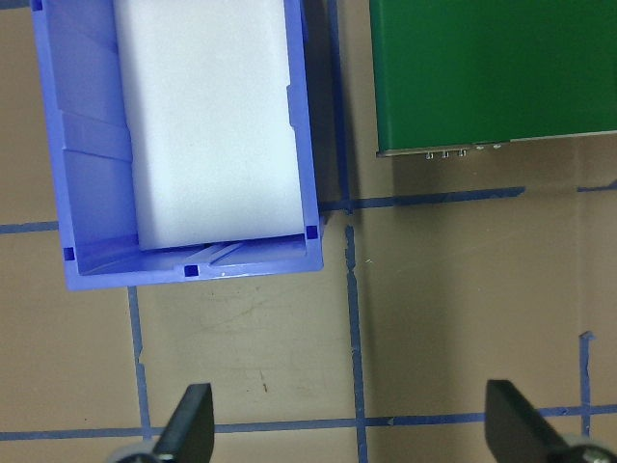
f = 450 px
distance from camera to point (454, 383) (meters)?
0.481 m
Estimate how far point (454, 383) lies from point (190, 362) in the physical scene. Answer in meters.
0.290 m
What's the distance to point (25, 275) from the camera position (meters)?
0.499 m
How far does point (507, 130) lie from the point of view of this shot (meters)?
0.390 m
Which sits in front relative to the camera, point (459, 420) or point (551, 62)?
point (551, 62)
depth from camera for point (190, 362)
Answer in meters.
0.497 m
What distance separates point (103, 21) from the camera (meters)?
0.418 m
